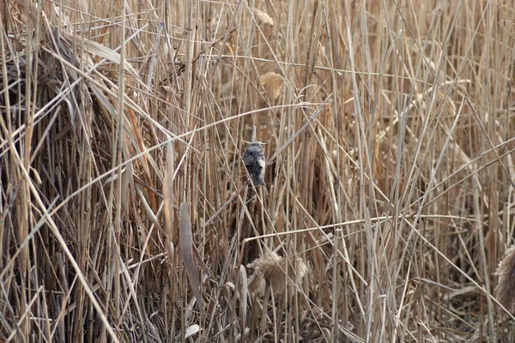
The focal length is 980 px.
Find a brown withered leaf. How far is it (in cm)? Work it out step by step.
Pixel: (189, 252)
Edge pixels: (180, 203), (202, 315)
Span in pixels = sqrt((202 - 180)^2 + (315 - 203)^2) = 114 px
Actual span ≈ 32.6 cm
Distance from the camera = focal length * actual span / span in pixels = 980 * 32.6 / 114 = 280.2 cm
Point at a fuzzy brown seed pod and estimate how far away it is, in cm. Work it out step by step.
Pixel: (275, 272)
Edge pixels: (249, 278), (305, 266)
Span in pixels = sqrt((305 - 249)^2 + (278 - 266)^2) = 57 px
Actual span ≈ 18.2 cm
Distance from the camera = focal length * actual span / span in pixels = 980 * 18.2 / 57 = 312.9 cm
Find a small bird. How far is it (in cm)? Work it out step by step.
Pixel: (255, 162)
Edge pixels: (253, 142), (257, 186)
Span in pixels = sqrt((257 - 253)^2 + (186 - 142)^2) = 44 px
Actual span ≈ 12.9 cm
Distance from the camera = focal length * actual span / span in pixels = 980 * 12.9 / 44 = 287.3 cm
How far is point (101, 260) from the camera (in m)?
2.857
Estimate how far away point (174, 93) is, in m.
2.881
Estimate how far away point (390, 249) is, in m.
2.954
